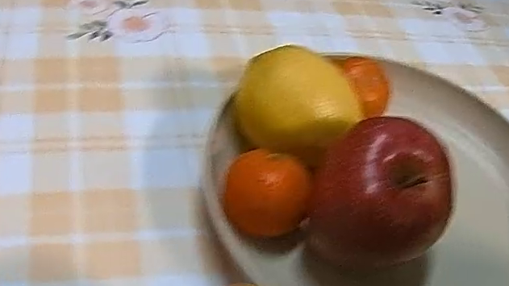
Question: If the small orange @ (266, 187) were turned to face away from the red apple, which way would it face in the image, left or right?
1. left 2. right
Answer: 1

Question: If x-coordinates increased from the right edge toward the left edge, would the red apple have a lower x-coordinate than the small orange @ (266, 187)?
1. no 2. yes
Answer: 2

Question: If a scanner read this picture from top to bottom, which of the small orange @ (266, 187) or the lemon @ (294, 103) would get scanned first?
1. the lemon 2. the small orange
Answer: 1

